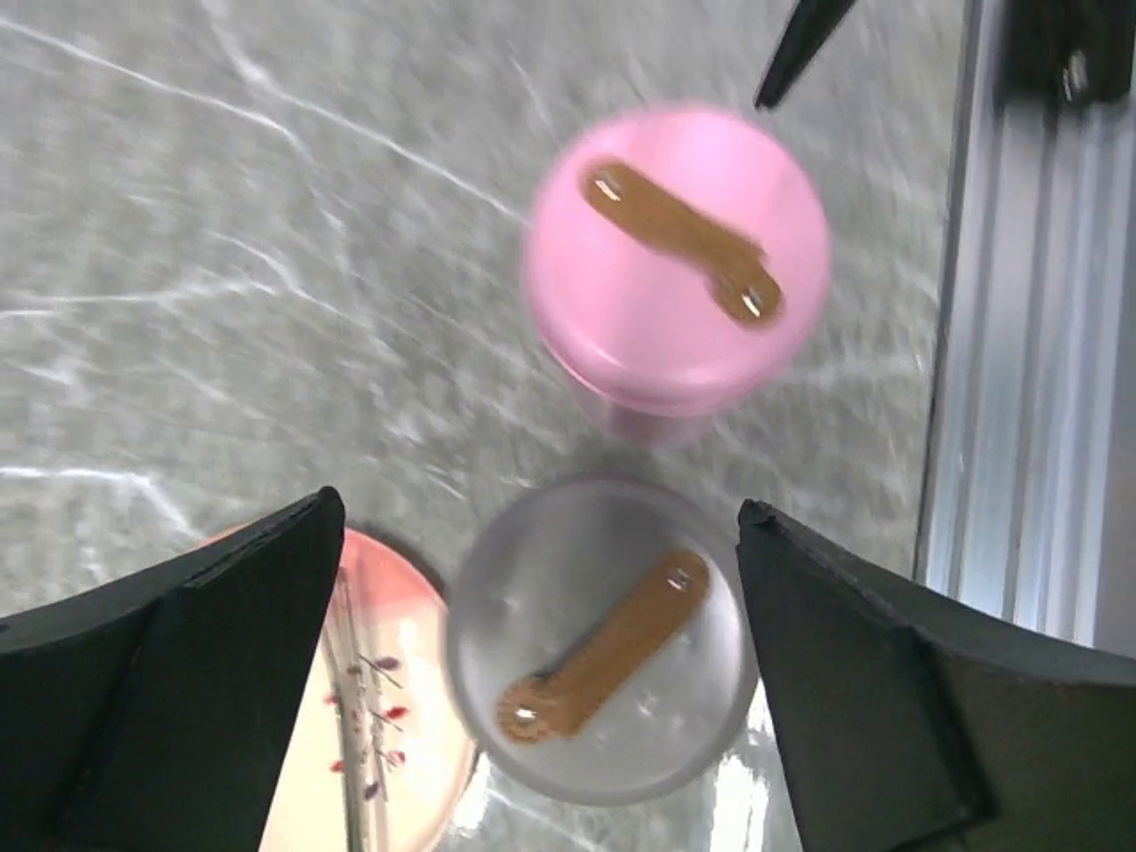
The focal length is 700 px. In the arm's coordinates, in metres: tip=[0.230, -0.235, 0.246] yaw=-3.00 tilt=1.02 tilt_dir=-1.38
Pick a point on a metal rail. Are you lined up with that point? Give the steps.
Metal rail: pixel (1021, 355)
Going straight down, the gripper lands at: (569, 518)
Offset right in the picture ≈ 0.237 m
Offset up in the picture ≈ 0.095 m
Picture right, in the arm's axes = (cos(yaw), sin(yaw)) = (cos(-3.00), sin(-3.00)) = (-0.990, -0.141)
Picture up, in the arm's axes = (-sin(yaw), cos(yaw)) = (0.141, -0.990)
Move = offset right × picture right + offset up × picture up = 0.237 × (-0.990, -0.141) + 0.095 × (0.141, -0.990) = (-0.221, -0.127) m
Goal = tip + move = (0.230, -0.235) + (-0.221, -0.127) = (0.009, -0.362) m
Distance to move = √((-0.221)² + (-0.127)²) = 0.255 m
Lined up (within 0.02 m)? 0.255 ≥ 0.02, so no
